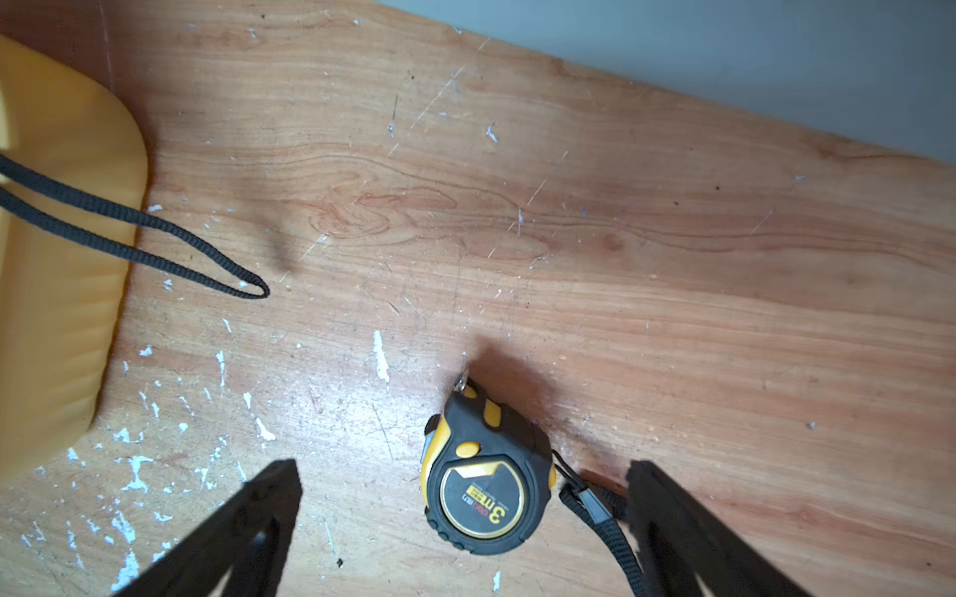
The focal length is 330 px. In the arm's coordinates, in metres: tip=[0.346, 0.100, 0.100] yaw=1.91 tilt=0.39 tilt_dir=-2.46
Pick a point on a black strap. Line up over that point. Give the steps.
Black strap: at (147, 257)
Where the gripper would land: (491, 374)
Gap right in the picture ≈ -0.155 m
Gap up in the picture ≈ 0.058 m
Picture right, in the arm's axes = (cos(yaw), sin(yaw)) = (cos(1.91), sin(1.91)) = (-0.333, 0.943)
Picture up, in the arm's axes = (-sin(yaw), cos(yaw)) = (-0.943, -0.333)
Move = gap right × picture right + gap up × picture up = -0.155 × (-0.333, 0.943) + 0.058 × (-0.943, -0.333) = (-0.003, -0.165) m
Target = tip + move = (0.346, 0.100) + (-0.003, -0.165) = (0.343, -0.065) m
Distance to move = √((-0.003)² + (-0.165)²) = 0.165 m
Lined up before the move (within 0.02 m)? 0.165 ≥ 0.02, so no
